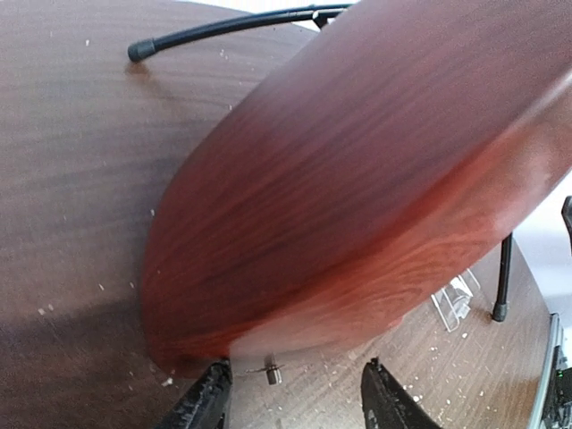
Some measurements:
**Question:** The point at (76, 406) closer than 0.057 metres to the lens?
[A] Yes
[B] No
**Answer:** [B]

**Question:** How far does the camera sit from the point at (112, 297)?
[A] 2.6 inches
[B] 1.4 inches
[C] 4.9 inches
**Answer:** [C]

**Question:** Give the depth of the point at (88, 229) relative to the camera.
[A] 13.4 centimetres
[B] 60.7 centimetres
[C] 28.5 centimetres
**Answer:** [A]

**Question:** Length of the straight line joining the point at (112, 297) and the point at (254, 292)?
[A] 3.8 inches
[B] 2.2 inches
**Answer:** [A]

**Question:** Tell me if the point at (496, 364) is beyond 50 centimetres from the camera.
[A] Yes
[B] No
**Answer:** [B]

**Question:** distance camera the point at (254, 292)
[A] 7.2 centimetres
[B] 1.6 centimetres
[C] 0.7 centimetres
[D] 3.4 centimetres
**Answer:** [A]

